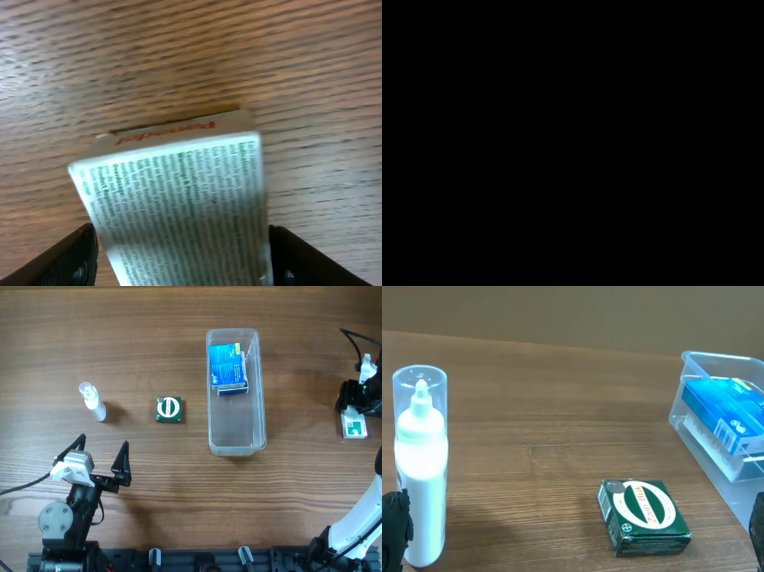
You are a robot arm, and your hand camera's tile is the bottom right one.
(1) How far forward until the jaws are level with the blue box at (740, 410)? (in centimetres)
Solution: About 26.3 cm
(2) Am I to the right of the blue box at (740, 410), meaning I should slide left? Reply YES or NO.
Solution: NO
